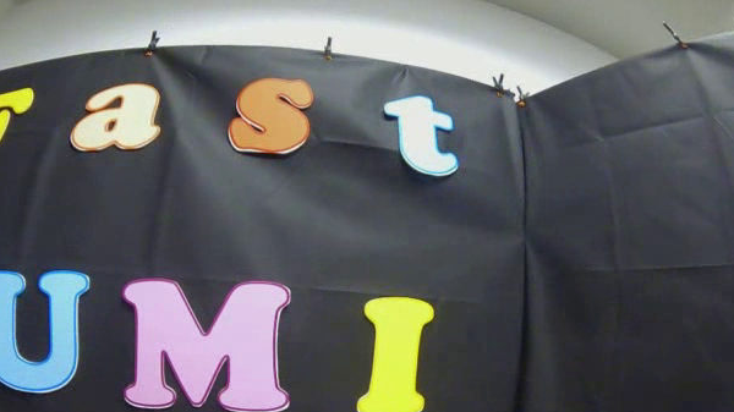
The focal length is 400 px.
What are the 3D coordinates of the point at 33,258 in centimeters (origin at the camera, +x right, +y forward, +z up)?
(-78.9, 69.1, -8.0)

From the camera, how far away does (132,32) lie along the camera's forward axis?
1093 mm

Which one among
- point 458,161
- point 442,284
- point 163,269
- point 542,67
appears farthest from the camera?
point 542,67

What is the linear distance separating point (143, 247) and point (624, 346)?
1.177m

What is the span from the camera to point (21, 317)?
62.4cm

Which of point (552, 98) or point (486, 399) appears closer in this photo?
point (486, 399)

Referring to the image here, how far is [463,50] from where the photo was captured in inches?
60.26

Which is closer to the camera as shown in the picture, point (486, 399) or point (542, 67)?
point (486, 399)

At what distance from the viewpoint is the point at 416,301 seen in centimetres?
93.2

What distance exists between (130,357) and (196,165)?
549 millimetres

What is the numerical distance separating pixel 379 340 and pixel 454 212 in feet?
1.511

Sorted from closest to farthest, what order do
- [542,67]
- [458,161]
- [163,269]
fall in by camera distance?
[163,269], [458,161], [542,67]

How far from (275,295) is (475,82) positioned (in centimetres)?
113.5

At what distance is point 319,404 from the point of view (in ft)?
2.497

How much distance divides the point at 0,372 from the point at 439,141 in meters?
1.398

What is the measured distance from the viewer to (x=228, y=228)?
2.910 feet

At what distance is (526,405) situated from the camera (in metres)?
0.874

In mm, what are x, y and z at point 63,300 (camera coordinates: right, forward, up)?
(-703, 692, -199)

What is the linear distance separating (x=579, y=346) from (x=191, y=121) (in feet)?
3.998

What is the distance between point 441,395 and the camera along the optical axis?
84.3 cm

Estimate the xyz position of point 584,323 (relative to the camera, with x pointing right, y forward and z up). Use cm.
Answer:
(57.1, 86.9, -30.3)

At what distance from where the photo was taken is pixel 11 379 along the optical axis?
548mm

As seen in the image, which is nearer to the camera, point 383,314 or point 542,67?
point 383,314
